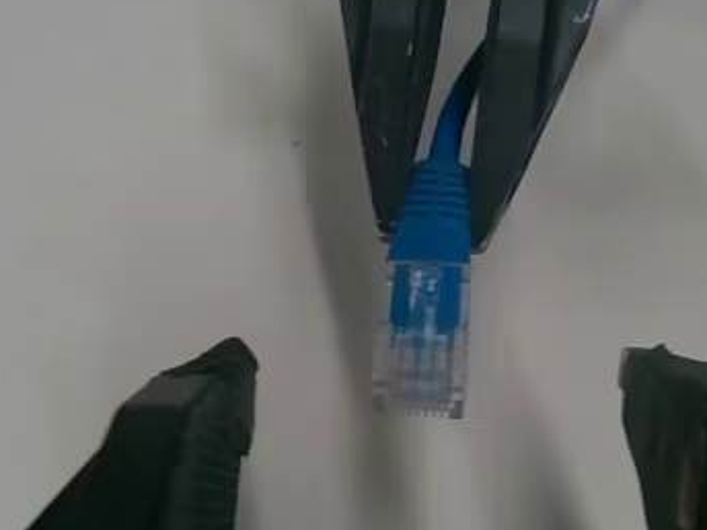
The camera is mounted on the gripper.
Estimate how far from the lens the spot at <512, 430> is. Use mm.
Close to 144 millimetres.
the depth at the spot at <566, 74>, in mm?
The camera is 116 millimetres from the spot at <566, 74>.
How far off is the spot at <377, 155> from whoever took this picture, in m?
The depth is 0.114 metres.
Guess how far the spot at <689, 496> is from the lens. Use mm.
Around 80 millimetres.
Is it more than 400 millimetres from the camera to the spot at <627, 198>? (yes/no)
No.
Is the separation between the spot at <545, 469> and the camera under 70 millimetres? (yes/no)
No.
